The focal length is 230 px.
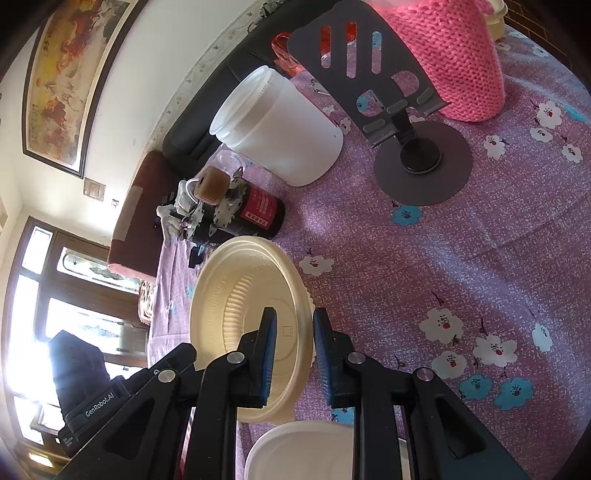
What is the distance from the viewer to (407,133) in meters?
0.14

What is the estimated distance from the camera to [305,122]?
16.9 centimetres

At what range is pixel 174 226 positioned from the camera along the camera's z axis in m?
0.50

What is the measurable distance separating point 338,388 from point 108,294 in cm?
350.1

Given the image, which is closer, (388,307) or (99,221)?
(388,307)

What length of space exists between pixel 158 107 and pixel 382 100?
5.803ft

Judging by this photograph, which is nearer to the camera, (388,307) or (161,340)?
(388,307)

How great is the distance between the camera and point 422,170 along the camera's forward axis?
0.461 feet

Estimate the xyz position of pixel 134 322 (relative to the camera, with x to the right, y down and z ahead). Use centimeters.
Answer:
(-223.3, 95.9, 254.9)

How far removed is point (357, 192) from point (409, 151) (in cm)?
5.7

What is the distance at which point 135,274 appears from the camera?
4.044ft

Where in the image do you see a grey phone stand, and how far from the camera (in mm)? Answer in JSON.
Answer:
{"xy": [421, 162], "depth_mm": 141}

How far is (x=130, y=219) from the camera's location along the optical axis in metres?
1.21

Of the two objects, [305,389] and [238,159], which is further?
[238,159]

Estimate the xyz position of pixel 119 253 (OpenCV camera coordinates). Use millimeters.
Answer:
(-1060, -11, 1099)

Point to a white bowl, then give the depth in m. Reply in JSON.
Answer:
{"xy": [295, 450], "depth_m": 0.103}

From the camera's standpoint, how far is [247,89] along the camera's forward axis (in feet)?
0.51

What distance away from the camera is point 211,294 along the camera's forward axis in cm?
21.2

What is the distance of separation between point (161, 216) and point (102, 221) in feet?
8.96
